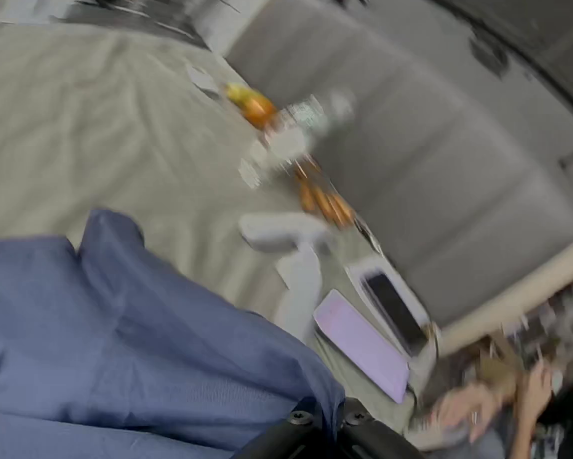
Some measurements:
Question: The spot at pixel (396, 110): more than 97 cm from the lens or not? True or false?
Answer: False

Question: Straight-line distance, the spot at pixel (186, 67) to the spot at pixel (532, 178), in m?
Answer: 0.804 m

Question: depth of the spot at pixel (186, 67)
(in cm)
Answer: 64.5 cm

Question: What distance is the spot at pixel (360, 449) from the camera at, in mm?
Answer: 61 mm

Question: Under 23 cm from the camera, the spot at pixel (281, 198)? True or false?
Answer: False

